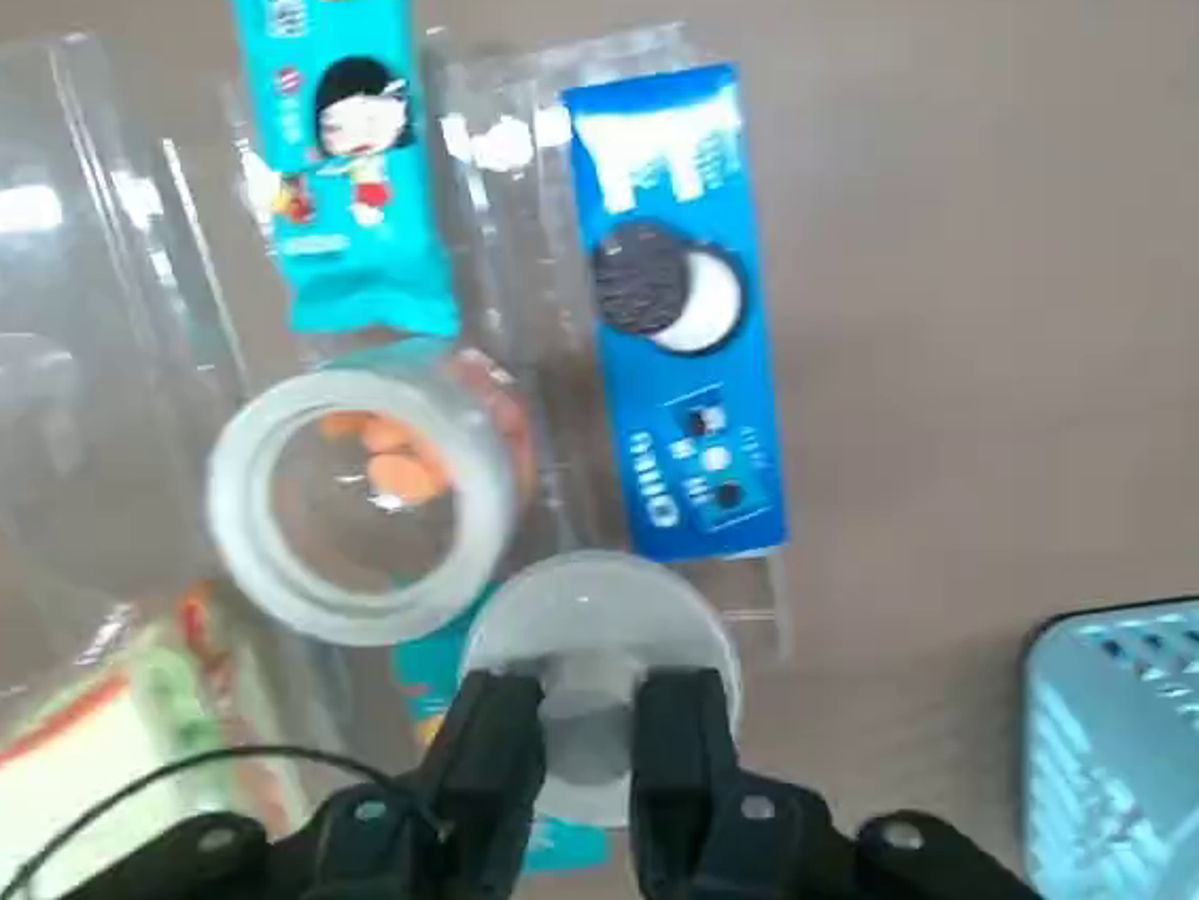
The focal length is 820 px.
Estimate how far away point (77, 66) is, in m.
0.344
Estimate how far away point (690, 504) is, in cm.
31.1
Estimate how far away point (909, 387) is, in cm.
38.8
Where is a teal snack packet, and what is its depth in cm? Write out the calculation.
Position in the image: (321, 3)
Endpoints: (258, 144), (423, 126)
Size in pixels = √((423 − 258)² + (144 − 126)²) = 166 px
Physical size ≈ 4.8 cm
Depth = focal length × physical size / size in pixels = 820 × 4.8 / 166 = 23.7 cm
